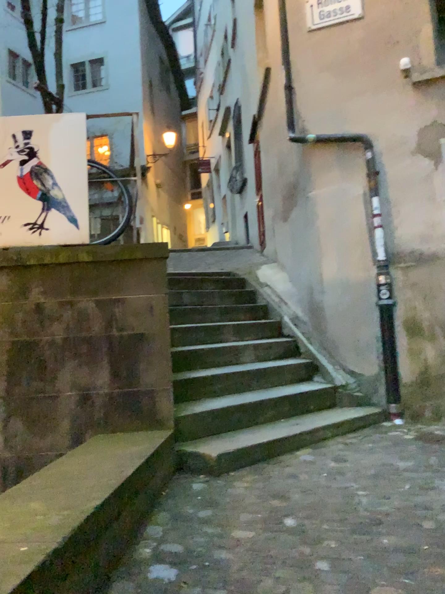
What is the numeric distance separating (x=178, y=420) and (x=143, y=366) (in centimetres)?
47

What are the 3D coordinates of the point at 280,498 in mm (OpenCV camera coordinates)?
(302, 1067, 2500)

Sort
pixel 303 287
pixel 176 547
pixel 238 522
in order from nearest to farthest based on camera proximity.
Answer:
1. pixel 176 547
2. pixel 238 522
3. pixel 303 287

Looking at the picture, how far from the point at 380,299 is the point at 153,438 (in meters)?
2.32

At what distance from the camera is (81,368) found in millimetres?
3090

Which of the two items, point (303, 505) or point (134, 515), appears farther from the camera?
point (303, 505)

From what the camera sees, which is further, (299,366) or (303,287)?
(303,287)

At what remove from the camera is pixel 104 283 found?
3125mm

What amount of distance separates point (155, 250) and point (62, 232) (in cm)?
63

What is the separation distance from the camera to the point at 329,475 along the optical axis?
109 inches

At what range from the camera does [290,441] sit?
10.7 ft

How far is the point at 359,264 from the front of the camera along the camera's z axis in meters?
4.25

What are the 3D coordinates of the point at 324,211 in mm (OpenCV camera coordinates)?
(947, -729, 4484)

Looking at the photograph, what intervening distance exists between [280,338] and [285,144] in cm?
195

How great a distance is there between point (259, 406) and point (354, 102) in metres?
2.82

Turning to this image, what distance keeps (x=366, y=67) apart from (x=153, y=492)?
391 cm

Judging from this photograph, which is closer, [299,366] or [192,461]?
[192,461]

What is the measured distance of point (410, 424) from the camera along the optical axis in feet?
11.9

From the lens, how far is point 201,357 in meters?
4.07

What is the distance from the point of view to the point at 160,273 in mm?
3146

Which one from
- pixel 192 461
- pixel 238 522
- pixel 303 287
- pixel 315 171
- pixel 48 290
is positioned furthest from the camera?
pixel 303 287

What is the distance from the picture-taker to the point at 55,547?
1528 mm

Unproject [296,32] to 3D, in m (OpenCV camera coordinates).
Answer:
(0.71, -2.43, 4.61)
